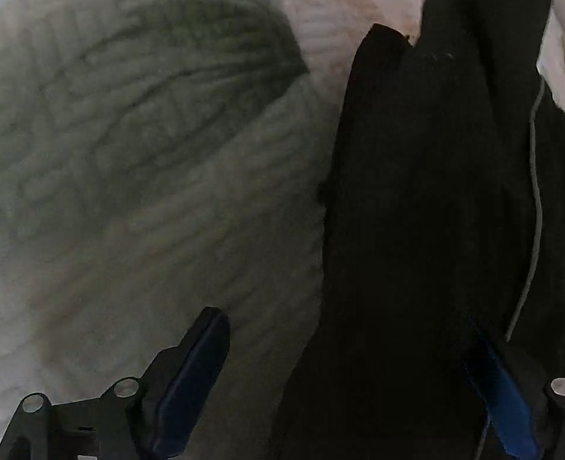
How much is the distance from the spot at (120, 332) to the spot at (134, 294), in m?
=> It comes to 0.015 m.
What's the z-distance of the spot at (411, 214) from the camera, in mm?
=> It's about 123 mm away.
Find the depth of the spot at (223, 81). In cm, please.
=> 14.9 cm, roughly.
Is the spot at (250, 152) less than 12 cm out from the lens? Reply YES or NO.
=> NO
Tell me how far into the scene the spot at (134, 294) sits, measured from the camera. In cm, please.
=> That's 12.6 cm.
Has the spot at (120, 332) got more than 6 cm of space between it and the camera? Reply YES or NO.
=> YES
